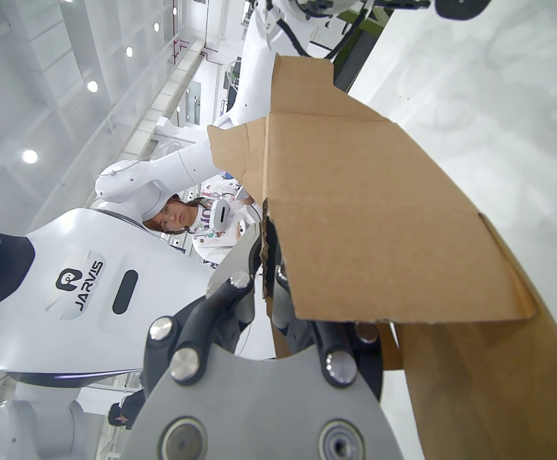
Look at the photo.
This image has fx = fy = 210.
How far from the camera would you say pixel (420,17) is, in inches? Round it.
12 inches
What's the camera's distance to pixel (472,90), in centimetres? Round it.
22 centimetres
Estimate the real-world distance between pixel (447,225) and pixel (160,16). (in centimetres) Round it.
773 centimetres
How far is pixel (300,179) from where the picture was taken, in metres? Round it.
0.08 metres
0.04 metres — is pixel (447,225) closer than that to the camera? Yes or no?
no
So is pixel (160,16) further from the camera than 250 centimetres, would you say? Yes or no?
yes
